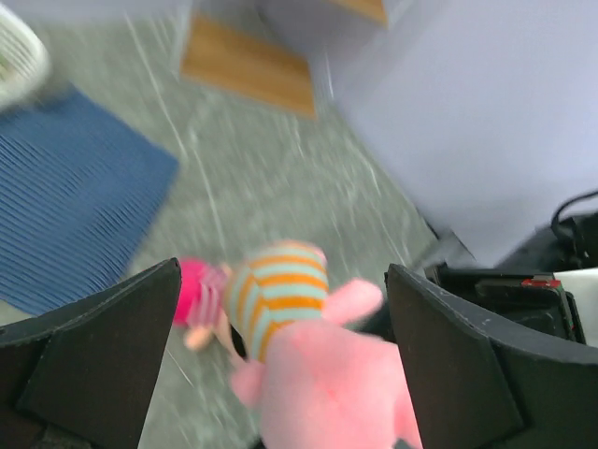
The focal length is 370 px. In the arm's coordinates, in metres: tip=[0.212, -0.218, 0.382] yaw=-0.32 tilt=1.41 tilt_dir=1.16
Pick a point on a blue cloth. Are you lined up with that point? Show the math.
Blue cloth: pixel (86, 182)
Spot straight below the gripper: (139, 373)
Gap right in the image ≈ -0.116 m
Gap up in the image ≈ 0.216 m
Image right, in the arm's axes = (cos(yaw), sin(yaw)) = (cos(-0.32), sin(-0.32)) = (0.949, -0.315)
Image up, in the arm's axes = (-sin(yaw), cos(yaw)) = (0.315, 0.949)
Move = gap right × image right + gap up × image up = -0.116 × (0.949, -0.315) + 0.216 × (0.315, 0.949) = (-0.042, 0.242) m
Goal = tip + move = (0.212, -0.218) + (-0.042, 0.242) = (0.170, 0.024) m
Length of the move = √((-0.042)² + 0.242²) = 0.246 m
Lined up (within 0.02 m)? 0.246 ≥ 0.02, so no
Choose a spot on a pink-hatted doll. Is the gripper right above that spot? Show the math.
Pink-hatted doll: pixel (324, 383)
Spot straight below the gripper: (139, 373)
Gap right in the image ≈ 0.058 m
Gap up in the image ≈ -0.035 m
Image right, in the arm's axes = (cos(yaw), sin(yaw)) = (cos(-0.32), sin(-0.32)) = (0.949, -0.315)
Image up, in the arm's axes = (-sin(yaw), cos(yaw)) = (0.315, 0.949)
Move = gap right × image right + gap up × image up = 0.058 × (0.949, -0.315) + (-0.035) × (0.315, 0.949) = (0.044, -0.051) m
Goal = tip + move = (0.212, -0.218) + (0.044, -0.051) = (0.256, -0.269) m
Length of the move = √(0.044² + (-0.051)²) = 0.067 m
Lined up (within 0.02 m)? 0.067 ≥ 0.02, so no
